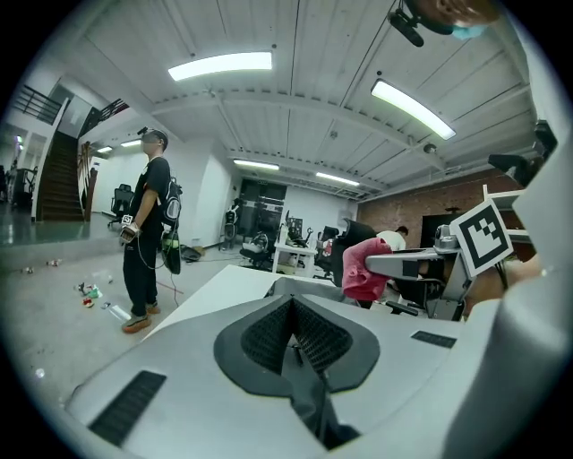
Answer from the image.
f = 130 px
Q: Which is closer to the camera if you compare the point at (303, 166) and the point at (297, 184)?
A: the point at (303, 166)
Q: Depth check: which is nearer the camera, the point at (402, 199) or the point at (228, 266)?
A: the point at (228, 266)
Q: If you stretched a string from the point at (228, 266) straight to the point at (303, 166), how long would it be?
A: 3.53 m
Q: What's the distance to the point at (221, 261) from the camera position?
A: 2.82 m
